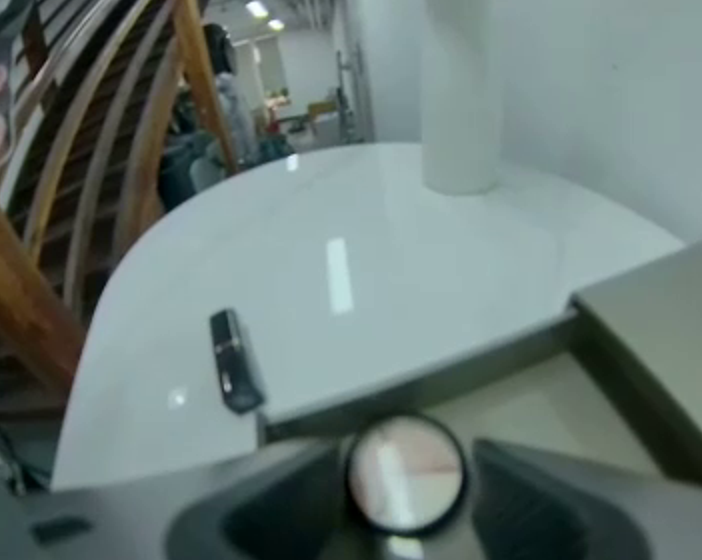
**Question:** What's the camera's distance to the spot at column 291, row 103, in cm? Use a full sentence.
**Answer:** From the viewpoint of this photo, the spot at column 291, row 103 is 450.3 centimetres away.

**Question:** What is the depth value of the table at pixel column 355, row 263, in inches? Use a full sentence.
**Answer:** The z-distance from the camera to the table at pixel column 355, row 263 is 9.8 inches.

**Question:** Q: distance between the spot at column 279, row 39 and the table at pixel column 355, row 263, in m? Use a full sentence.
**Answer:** The Euclidean distance from the spot at column 279, row 39 to the table at pixel column 355, row 263 measures 5.418 metres.

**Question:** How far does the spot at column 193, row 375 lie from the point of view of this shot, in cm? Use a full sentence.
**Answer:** Measured from the camera, the spot at column 193, row 375 is 18.9 centimetres away.

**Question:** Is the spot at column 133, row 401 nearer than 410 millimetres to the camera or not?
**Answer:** yep

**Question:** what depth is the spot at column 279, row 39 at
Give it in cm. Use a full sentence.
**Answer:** The depth of the spot at column 279, row 39 is 402.1 centimetres.

